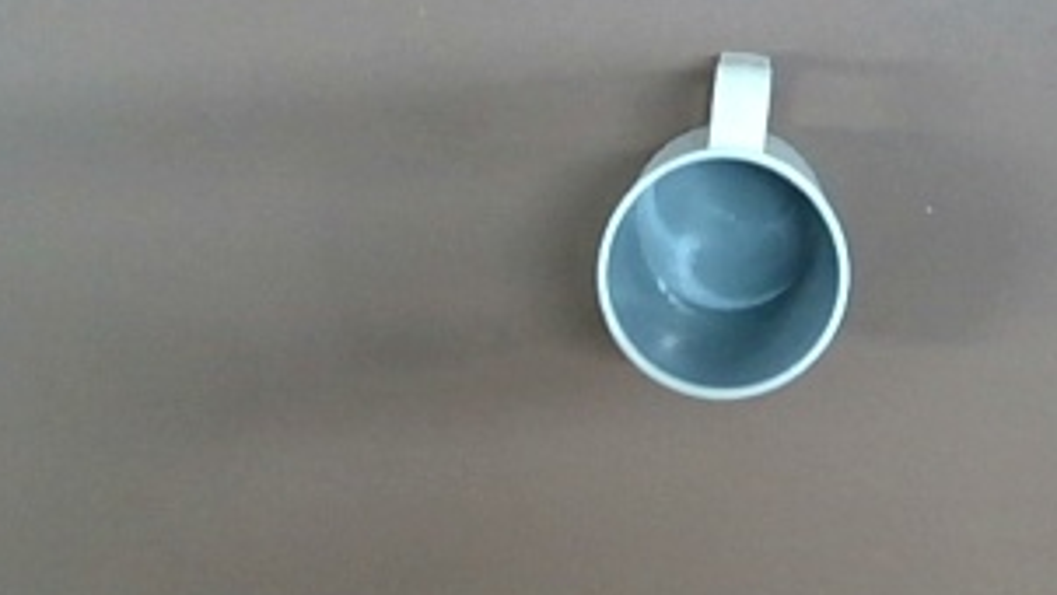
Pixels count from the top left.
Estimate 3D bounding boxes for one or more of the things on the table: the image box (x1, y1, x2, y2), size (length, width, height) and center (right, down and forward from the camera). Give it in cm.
1. white mug: [598, 52, 850, 399], [10.7, 8.8, 8.3], [6.7, -2.3, 49.1] cm

